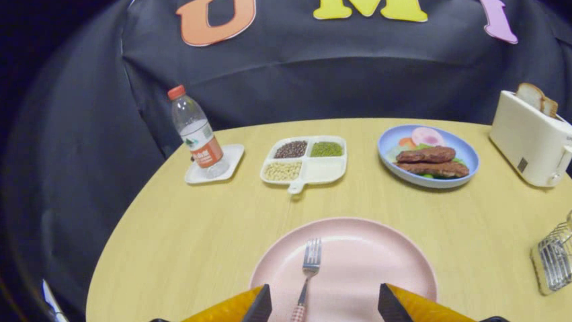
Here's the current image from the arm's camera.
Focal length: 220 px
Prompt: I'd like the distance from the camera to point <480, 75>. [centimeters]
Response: Depth: 45.4 centimeters.

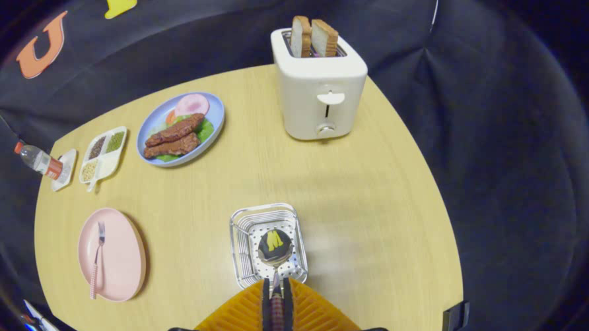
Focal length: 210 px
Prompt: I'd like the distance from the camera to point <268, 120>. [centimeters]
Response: Depth: 42.5 centimeters.

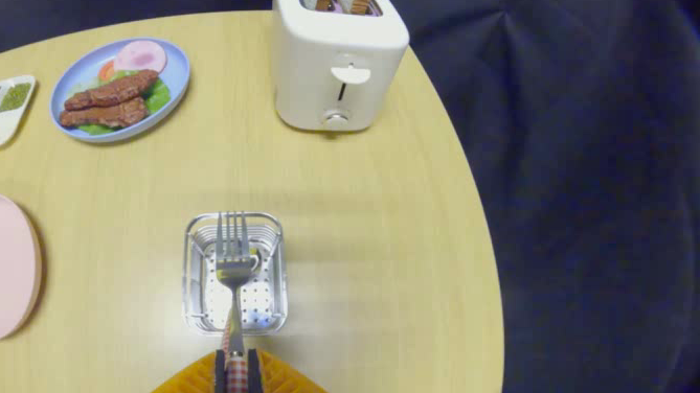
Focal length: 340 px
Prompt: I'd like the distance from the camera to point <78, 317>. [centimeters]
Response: Depth: 24.5 centimeters.

